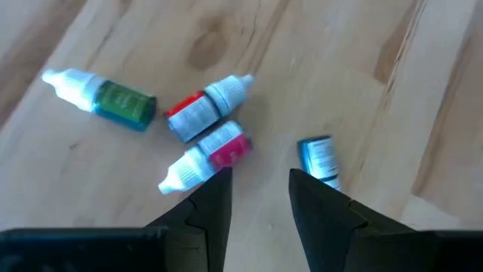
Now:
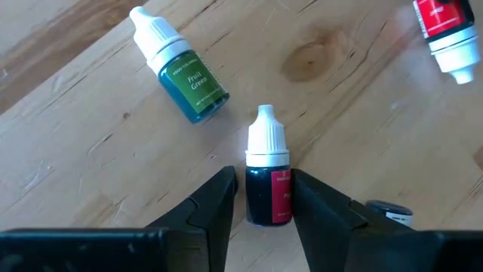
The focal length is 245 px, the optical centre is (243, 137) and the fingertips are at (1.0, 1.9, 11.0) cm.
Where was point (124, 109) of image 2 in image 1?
[68, 143]
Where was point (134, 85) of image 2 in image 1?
[73, 123]
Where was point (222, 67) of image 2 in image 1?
[138, 82]
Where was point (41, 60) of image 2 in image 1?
out of view
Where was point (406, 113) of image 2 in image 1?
[305, 61]
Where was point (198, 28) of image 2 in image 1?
[104, 59]
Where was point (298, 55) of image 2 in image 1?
[198, 47]
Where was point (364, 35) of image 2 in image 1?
[246, 11]
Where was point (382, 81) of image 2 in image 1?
[275, 41]
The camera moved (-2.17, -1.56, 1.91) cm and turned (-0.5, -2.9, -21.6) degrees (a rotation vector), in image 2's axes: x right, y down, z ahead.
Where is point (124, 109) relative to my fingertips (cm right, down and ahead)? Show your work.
Match in image 1: (68, 143)
Lens distortion: small
Without the rotation = (68, 143) rotated by (0.5, 2.9, 21.6) degrees = (96, 80)
Parallax in y = 80 - 109 = -29 px
Pixels from centre = 80 - 137 = -57 px
Depth = (focal length × move down - pixels from centre × move ahead) / parallax = (245 × (-1.56) - (-57) × 1.91) / (-29) = (-382.2 - (-108.87)) / (-29) = -273.33 / (-29) = 9.4 cm
Right of the camera = (x - centre x) × depth / focal length = (124 - 243) × 9.4 / 245 = -4.6 cm
Down from the camera = (y - centre y) × depth / focal length = (109 - 137) × 9.4 / 245 = -1.1 cm
From the fingertips = (right, down, depth) - fingertips = (-4.6, -1.1, 9.4) - (1.0, 1.9, 11.0) = (-5.6, -3.0, -1.6) cm
Would the fingertips close on that exact spot? no
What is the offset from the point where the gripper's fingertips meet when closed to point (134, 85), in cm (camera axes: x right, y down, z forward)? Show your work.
Match in image 1: (73, 123)
Lens distortion: small
Without the rotation = (73, 123) rotated by (0.5, 2.9, 21.6) degrees = (107, 64)
Parallax in x = 107 - 134 = -27 px
Pixels from centre = 107 - 243 = -136 px
Depth = (focal length × move right - pixels from centre × move ahead) / parallax = (245 × (-2.17) - (-136) × 1.91) / (-27) = (-531.65 - (-259.76)) / (-27) = -271.89 / (-27) = 10.1 cm
Right of the camera = (x - centre x) × depth / focal length = (134 - 243) × 10.1 / 245 = -4.5 cm
Down from the camera = (y - centre y) × depth / focal length = (85 - 137) × 10.1 / 245 = -2.1 cm
From the fingertips = (right, down, depth) - fingertips = (-4.5, -2.1, 10.1) - (1.0, 1.9, 11.0) = (-5.5, -4.0, -0.9) cm
Would the fingertips close on that exact spot? no
